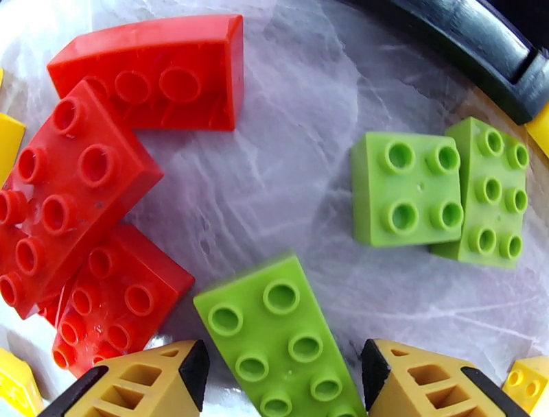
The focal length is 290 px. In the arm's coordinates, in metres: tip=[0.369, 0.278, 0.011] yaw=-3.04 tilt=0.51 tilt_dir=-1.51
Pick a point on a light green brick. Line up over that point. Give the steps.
Light green brick: pixel (278, 323)
Going straight down, the gripper lands at: (288, 354)
Offset right in the picture: about -0.003 m
Offset up in the picture: about 0.018 m
Picture right, in the arm's axes = (cos(yaw), sin(yaw)) = (cos(-3.04), sin(-3.04)) = (-0.995, -0.101)
Picture up, in the arm's axes = (-sin(yaw), cos(yaw)) = (0.101, -0.995)
Move = offset right * picture right + offset up * picture up = -0.003 * (-0.995, -0.101) + 0.018 * (0.101, -0.995) = (0.005, -0.018) m
New position = tip + move = (0.369, 0.278) + (0.005, -0.018) = (0.374, 0.260) m
Length of the move = sqrt(0.005^2 + (-0.018)^2) = 0.019 m
Lined up to begin with (within 0.02 m)? 0.019 < 0.02, so yes
